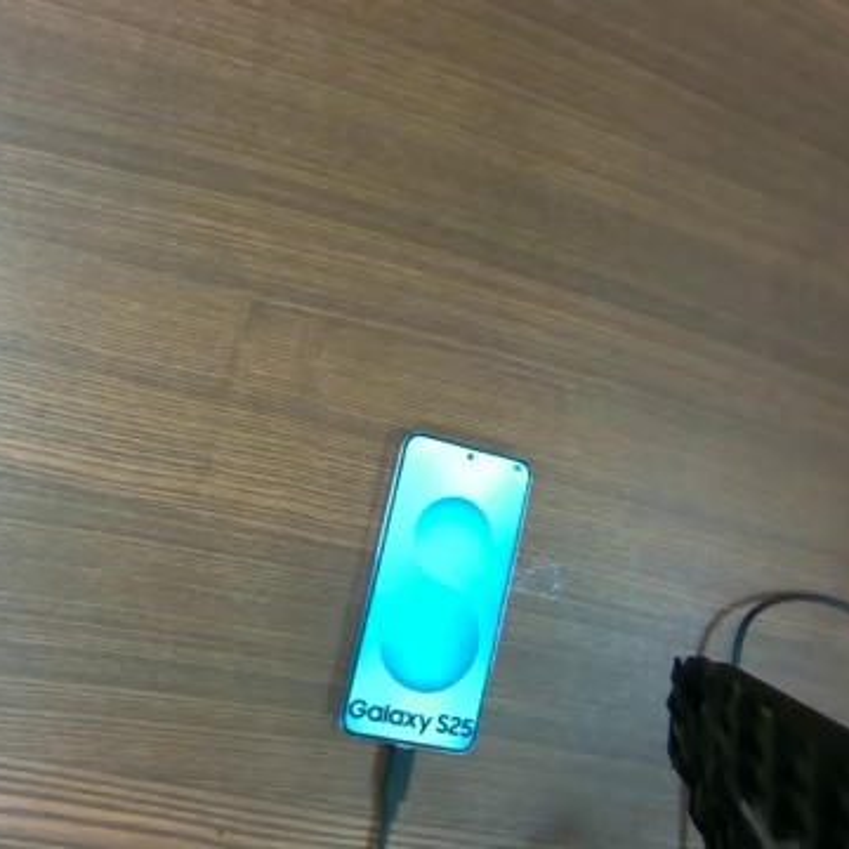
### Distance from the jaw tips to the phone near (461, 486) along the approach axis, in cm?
25.4 cm or so.

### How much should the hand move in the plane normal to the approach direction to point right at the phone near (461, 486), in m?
You'd move 0.065 m to the right and 0.120 m down.

